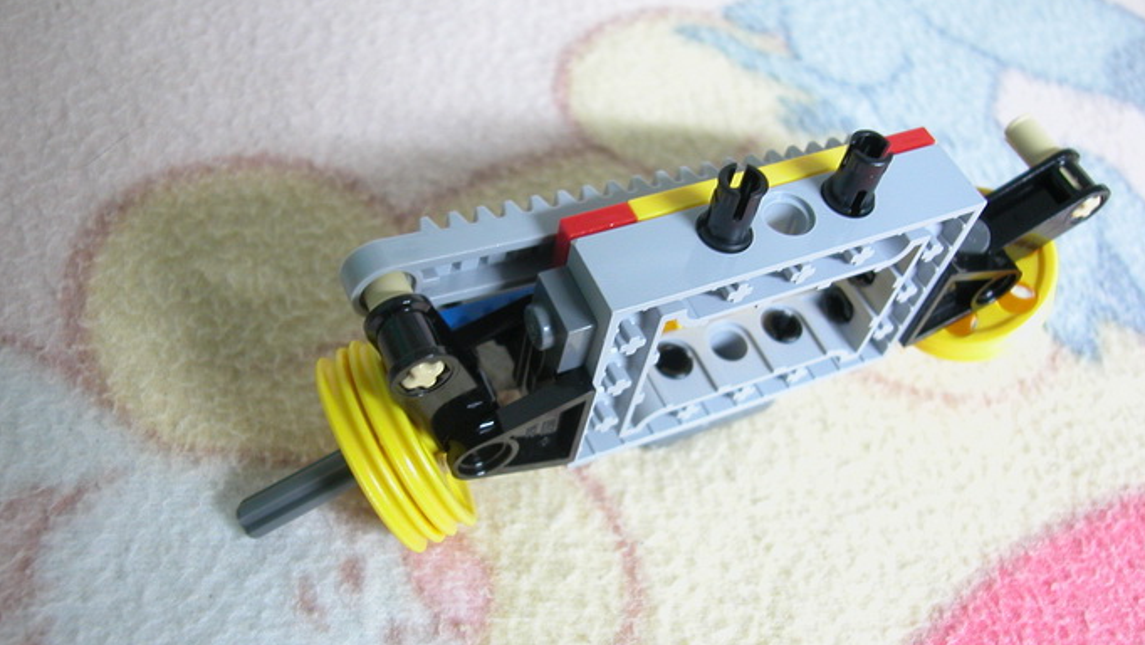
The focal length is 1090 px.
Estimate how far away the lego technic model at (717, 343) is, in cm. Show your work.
Edge pixels: (240, 504), (1102, 207)
True size ≈ 11.0 cm
Apparent size = √((1102 − 240)² + (504 − 207)²) = 912 px
Depth = focal length × true size / apparent size = 1090 × 11.0 / 912 = 13.1 cm
